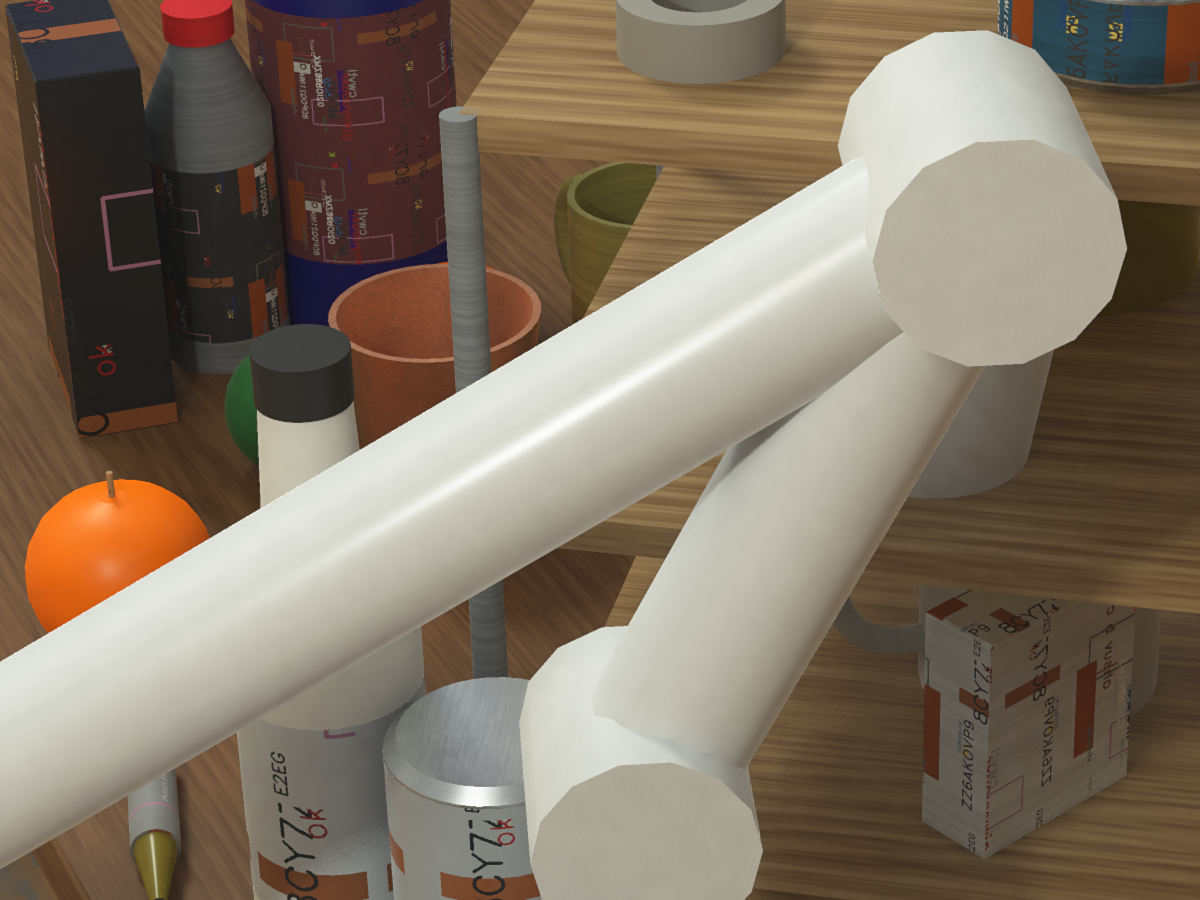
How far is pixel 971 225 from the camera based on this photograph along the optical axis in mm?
823

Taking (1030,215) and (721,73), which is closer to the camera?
(1030,215)

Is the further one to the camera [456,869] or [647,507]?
[647,507]

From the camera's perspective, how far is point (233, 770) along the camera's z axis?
4.015 ft

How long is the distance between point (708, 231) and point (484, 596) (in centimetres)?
21.7

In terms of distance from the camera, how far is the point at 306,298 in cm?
149.9

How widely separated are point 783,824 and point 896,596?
151mm

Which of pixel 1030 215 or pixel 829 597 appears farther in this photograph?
pixel 829 597

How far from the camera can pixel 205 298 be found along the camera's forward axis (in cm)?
146.6

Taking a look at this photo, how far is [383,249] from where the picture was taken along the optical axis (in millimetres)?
1480

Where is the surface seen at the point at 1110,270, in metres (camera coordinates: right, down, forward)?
(0.124, -0.044, 0.832)

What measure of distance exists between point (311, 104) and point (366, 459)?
599 millimetres

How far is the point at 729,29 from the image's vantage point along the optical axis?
40.31 inches

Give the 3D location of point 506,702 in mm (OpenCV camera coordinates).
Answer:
(-28, 77, 1036)

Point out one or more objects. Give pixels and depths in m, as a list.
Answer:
- bottle (214, 192): 1.441 m

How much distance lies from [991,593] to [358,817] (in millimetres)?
226

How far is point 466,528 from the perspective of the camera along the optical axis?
85.8cm

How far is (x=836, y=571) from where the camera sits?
884mm
